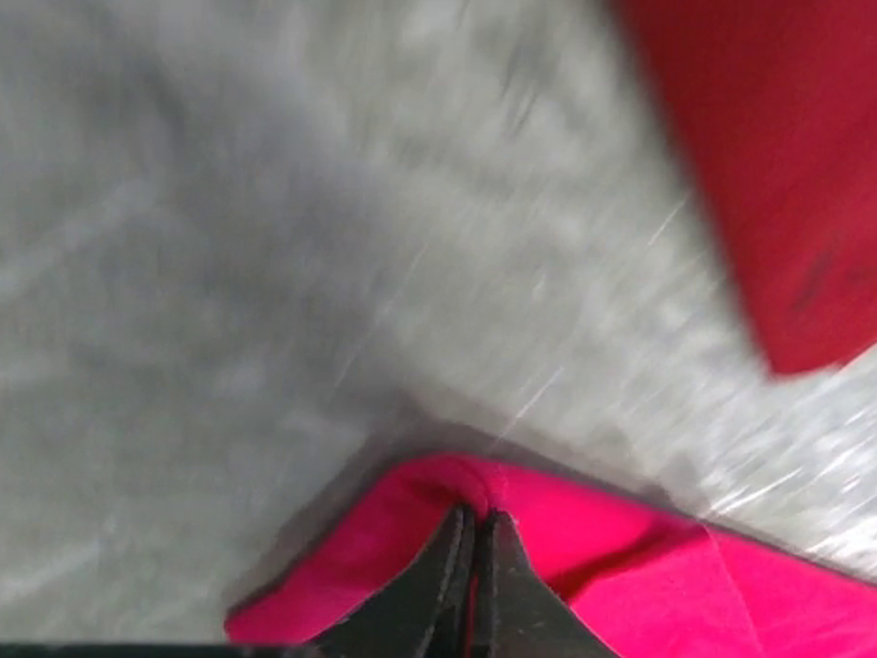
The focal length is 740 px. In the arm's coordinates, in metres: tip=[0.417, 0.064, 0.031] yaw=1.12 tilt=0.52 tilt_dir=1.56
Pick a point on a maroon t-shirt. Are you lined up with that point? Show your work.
Maroon t-shirt: at (855, 151)
Spot straight below the gripper: (461, 490)
Error right in the image ≈ 0.079 m
Error up in the image ≈ 0.064 m
Image right, in the arm's axes = (cos(yaw), sin(yaw)) = (cos(1.12), sin(1.12)) = (0.436, 0.900)
Image up, in the arm's axes = (-sin(yaw), cos(yaw)) = (-0.900, 0.436)
Move = error right · image right + error up · image up = 0.079 · (0.436, 0.900) + 0.064 · (-0.900, 0.436) = (-0.023, 0.099) m
New position = tip + move = (0.417, 0.064) + (-0.023, 0.099) = (0.394, 0.163) m
Length of the move = √((-0.023)² + 0.099²) = 0.102 m
Lined up (within 0.02 m)? 0.102 ≥ 0.02, so no
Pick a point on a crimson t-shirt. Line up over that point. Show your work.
Crimson t-shirt: at (761, 602)
Spot straight below the gripper: (461, 490)
Error right in the image ≈ 0.119 m
Error up in the image ≈ -0.108 m
Image right, in the arm's axes = (cos(yaw), sin(yaw)) = (cos(1.12), sin(1.12)) = (0.436, 0.900)
Image up, in the arm's axes = (-sin(yaw), cos(yaw)) = (-0.900, 0.436)
Move = error right · image right + error up · image up = 0.119 · (0.436, 0.900) + (-0.108) · (-0.900, 0.436) = (0.149, 0.060) m
New position = tip + move = (0.417, 0.064) + (0.149, 0.060) = (0.566, 0.124) m
Length of the move = √(0.149² + 0.060²) = 0.161 m
Already lined up (within 0.02 m)? 0.161 ≥ 0.02, so no
